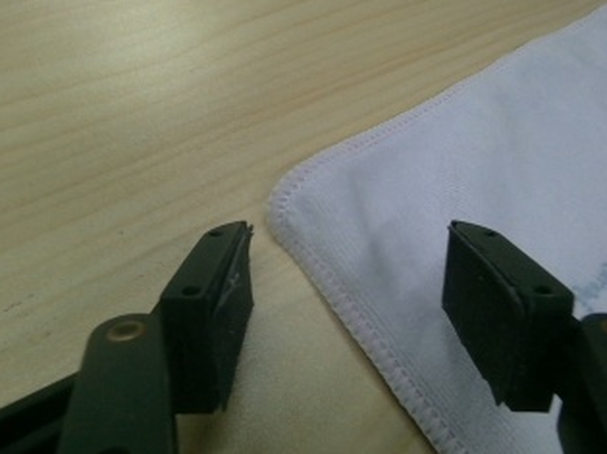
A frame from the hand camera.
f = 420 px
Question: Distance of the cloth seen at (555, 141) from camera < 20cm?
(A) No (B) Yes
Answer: (B) Yes

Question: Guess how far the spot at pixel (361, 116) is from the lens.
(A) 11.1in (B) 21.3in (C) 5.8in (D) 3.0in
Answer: (C) 5.8in

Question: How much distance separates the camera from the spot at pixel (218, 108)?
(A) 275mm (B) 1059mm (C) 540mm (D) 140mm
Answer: (D) 140mm

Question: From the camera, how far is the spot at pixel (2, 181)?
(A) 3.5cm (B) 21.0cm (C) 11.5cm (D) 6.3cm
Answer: (C) 11.5cm

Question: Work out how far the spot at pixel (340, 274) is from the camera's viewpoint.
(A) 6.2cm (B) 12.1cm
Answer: (B) 12.1cm

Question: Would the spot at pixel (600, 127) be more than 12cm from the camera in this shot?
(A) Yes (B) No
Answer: (A) Yes

